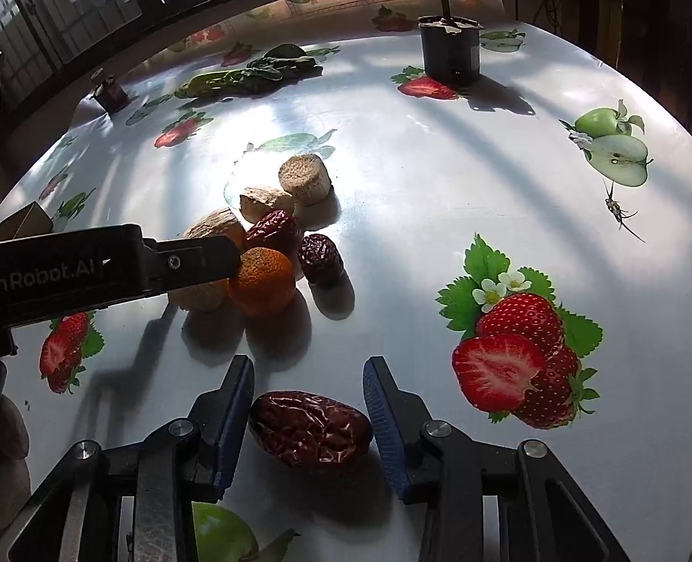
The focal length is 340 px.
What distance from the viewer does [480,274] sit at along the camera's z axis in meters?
0.145

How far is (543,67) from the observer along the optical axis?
0.843ft

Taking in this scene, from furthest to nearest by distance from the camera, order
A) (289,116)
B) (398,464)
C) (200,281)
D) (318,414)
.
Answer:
(289,116) > (200,281) > (318,414) > (398,464)

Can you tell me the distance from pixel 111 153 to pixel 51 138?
5.032ft

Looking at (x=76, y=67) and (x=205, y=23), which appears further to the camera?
(x=76, y=67)

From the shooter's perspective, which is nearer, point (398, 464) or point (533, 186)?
point (398, 464)

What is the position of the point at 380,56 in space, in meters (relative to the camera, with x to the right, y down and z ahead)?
(0.048, -0.263, 0.329)

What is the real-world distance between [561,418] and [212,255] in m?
0.156

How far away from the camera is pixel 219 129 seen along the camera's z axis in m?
0.278

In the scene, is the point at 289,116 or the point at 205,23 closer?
the point at 289,116

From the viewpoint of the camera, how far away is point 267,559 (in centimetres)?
8.9

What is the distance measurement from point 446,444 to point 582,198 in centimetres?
17.3

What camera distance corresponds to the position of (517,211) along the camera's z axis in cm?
16.3

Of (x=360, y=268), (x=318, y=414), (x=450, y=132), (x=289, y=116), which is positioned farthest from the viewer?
(x=289, y=116)

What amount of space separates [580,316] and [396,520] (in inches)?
4.49

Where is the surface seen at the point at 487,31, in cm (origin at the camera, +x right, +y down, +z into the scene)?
(21.6, -35.0, 34.7)

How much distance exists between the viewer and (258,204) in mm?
168

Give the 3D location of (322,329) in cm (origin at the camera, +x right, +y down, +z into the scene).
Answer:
(-1.0, 2.1, 14.3)

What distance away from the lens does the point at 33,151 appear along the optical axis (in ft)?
3.658

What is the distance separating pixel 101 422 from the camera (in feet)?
0.418

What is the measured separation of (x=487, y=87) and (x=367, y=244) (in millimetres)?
221

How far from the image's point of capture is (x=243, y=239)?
0.162 metres

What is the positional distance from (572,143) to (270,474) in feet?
0.906
